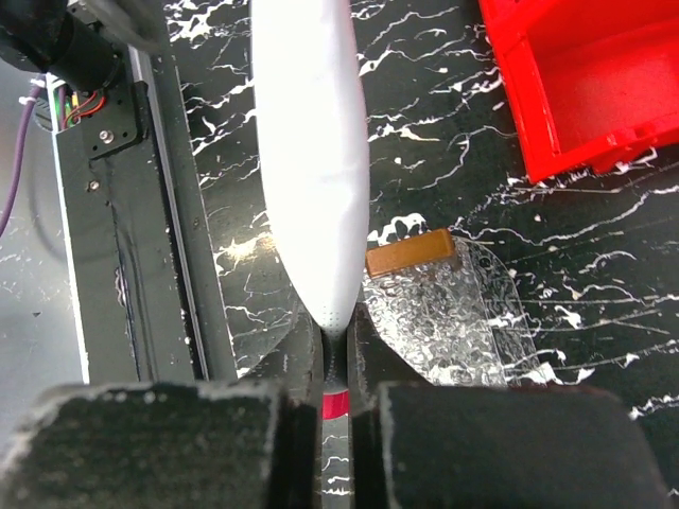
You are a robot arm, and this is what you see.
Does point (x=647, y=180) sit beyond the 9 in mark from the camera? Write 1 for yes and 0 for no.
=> 1
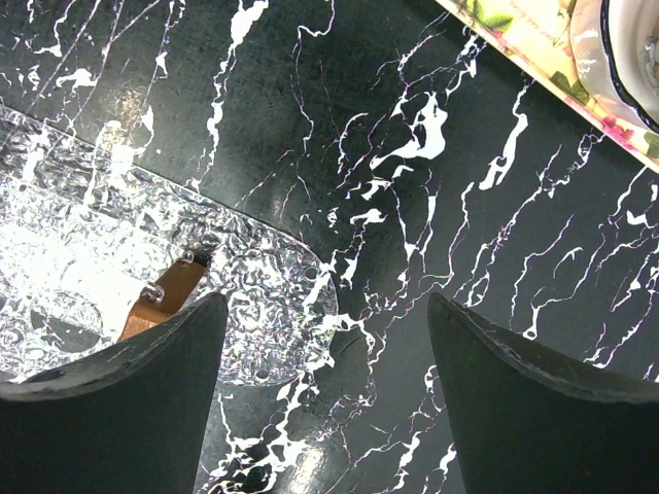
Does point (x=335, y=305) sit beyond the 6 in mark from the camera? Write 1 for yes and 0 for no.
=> 1
